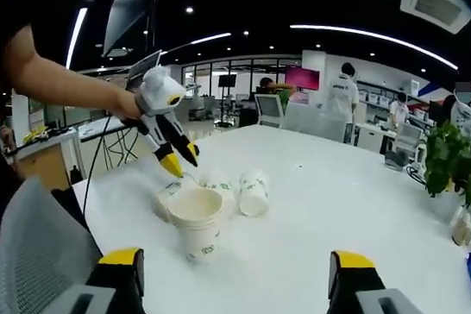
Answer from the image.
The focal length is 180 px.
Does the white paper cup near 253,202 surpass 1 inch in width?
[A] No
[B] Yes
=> [B]
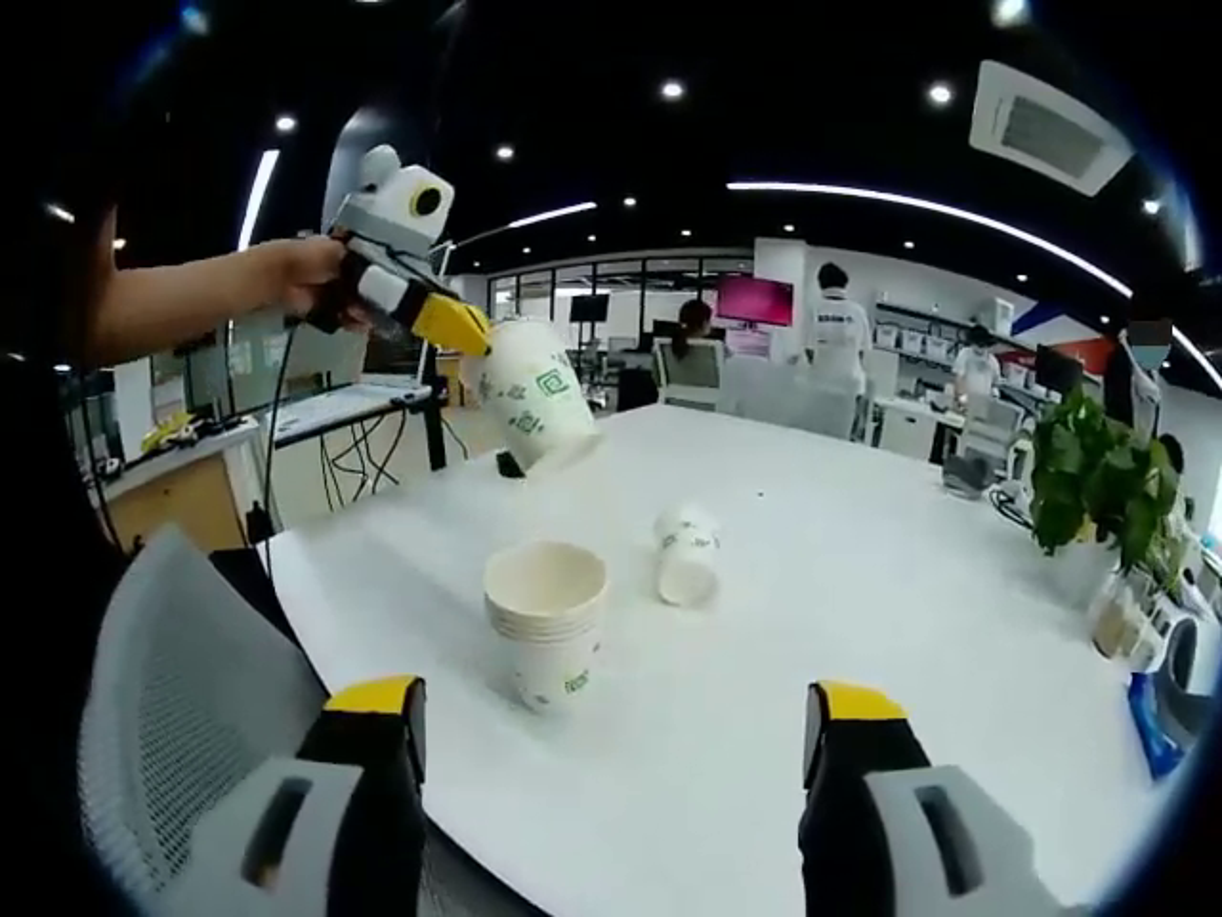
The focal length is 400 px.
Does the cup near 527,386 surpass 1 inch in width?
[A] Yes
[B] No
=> [A]
